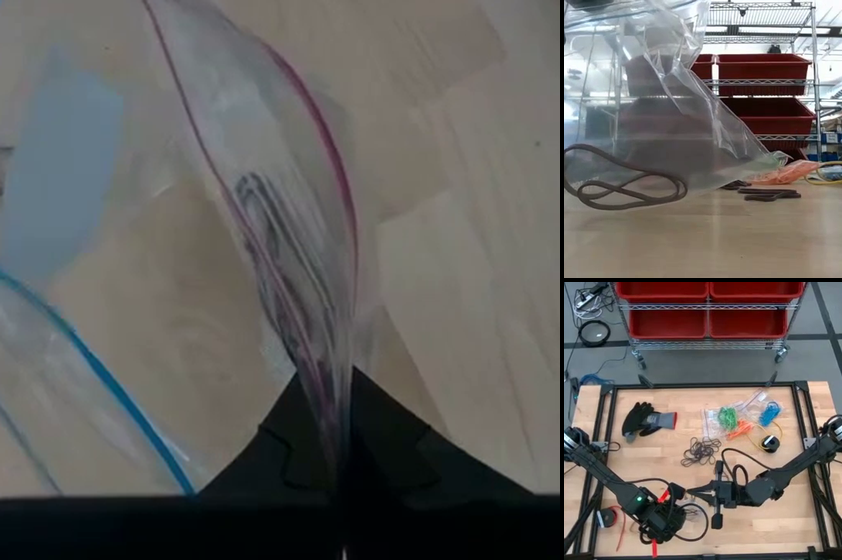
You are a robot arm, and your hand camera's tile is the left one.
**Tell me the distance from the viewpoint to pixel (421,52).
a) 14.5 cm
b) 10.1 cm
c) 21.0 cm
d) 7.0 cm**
c) 21.0 cm

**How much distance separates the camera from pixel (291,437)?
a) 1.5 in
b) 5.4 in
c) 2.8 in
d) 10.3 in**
c) 2.8 in

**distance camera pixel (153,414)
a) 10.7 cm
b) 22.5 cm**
b) 22.5 cm

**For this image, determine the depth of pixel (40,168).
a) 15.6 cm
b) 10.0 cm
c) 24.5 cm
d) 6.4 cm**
c) 24.5 cm

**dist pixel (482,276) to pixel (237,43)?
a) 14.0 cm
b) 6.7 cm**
a) 14.0 cm

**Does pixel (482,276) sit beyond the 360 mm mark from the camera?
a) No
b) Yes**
a) No

